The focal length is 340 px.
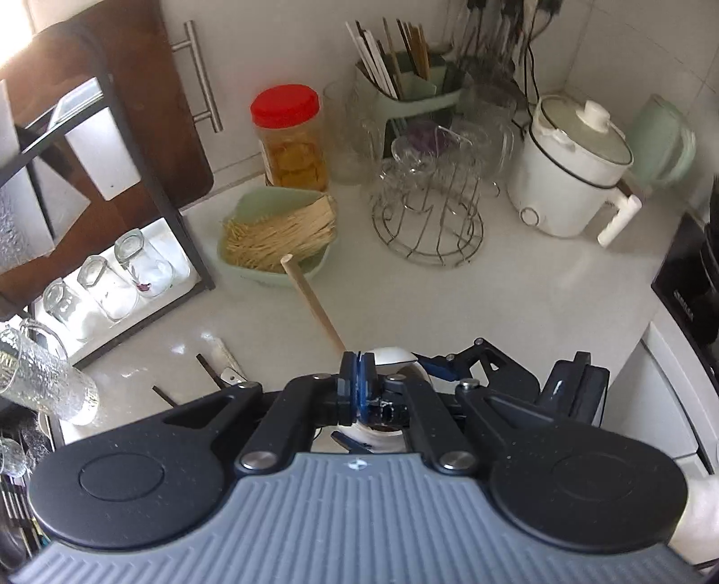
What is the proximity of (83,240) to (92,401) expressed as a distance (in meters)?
0.213

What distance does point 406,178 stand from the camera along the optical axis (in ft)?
1.363

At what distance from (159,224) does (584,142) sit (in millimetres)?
631

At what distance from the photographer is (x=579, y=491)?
43 mm

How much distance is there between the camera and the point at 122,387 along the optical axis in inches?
13.70

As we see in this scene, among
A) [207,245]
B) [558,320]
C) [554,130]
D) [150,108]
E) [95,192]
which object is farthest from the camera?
[207,245]

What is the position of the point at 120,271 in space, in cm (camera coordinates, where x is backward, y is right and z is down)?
(-37.1, -32.1, -1.5)

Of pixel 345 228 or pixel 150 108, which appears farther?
pixel 345 228

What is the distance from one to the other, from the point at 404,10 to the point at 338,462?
1.955 feet

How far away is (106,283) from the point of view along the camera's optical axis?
35.6 cm

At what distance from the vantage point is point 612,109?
28.54 inches

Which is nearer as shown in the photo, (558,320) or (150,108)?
(150,108)

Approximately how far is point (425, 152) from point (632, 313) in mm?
436

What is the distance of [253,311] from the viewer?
0.415 m

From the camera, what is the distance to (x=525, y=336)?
40.8 cm

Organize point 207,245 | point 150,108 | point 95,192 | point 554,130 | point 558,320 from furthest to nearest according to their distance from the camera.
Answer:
point 207,245 → point 558,320 → point 554,130 → point 150,108 → point 95,192

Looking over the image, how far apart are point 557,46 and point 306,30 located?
75.0 cm

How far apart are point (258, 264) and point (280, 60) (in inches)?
11.38

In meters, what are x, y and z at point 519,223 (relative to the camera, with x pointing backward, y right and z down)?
(-0.509, 0.266, -0.098)

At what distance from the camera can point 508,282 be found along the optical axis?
1.477 feet

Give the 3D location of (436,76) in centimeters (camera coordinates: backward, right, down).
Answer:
(-47.4, 12.9, -34.4)

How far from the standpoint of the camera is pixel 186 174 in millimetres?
371
